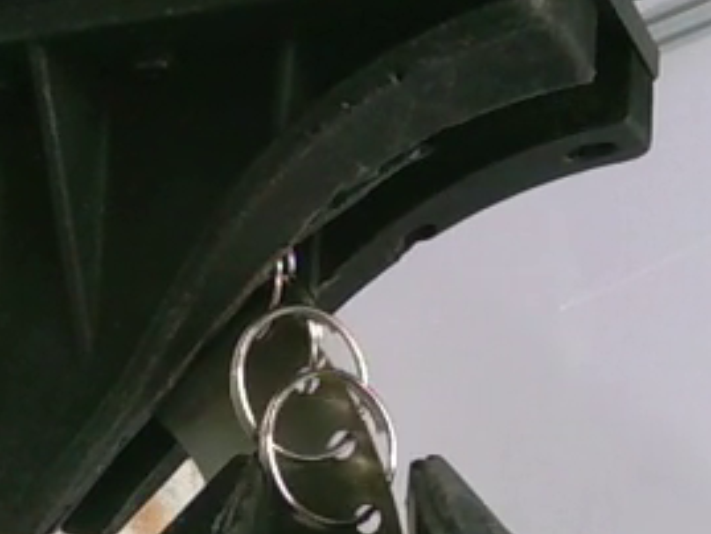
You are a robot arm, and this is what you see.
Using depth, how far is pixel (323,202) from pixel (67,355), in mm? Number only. 48
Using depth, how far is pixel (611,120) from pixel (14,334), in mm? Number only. 98
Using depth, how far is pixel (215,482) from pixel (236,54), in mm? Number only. 58
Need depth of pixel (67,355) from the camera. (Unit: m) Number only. 0.158
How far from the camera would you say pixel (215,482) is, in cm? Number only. 12.9
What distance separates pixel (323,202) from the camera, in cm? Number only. 14.4
